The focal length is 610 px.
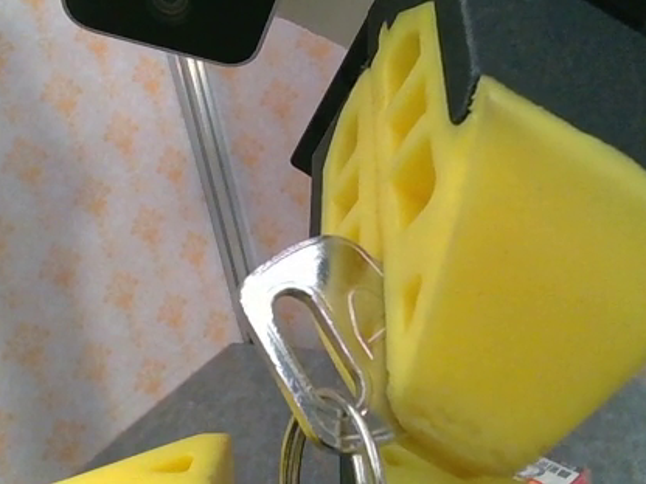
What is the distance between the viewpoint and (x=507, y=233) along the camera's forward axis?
0.064m

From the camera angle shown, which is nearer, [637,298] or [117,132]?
[637,298]

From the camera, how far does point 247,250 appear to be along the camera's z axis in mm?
913

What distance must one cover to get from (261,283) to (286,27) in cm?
74.8

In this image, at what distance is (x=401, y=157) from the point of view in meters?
0.080

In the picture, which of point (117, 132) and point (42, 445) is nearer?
point (42, 445)

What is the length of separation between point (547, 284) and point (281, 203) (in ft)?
2.650

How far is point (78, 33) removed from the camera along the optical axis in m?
0.700

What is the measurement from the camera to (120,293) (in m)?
0.751

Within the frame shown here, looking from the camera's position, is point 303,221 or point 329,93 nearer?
point 329,93

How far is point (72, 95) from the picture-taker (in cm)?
69.1

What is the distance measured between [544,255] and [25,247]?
2.206ft

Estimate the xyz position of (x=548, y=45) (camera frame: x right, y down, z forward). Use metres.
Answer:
(0.027, -0.023, 0.075)

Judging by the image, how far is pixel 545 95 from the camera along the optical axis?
6.8 cm

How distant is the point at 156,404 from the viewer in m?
0.795

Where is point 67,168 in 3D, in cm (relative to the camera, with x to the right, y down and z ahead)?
(-29.7, -8.6, 68.7)

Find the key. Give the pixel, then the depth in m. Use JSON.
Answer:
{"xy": [340, 303], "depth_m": 0.073}
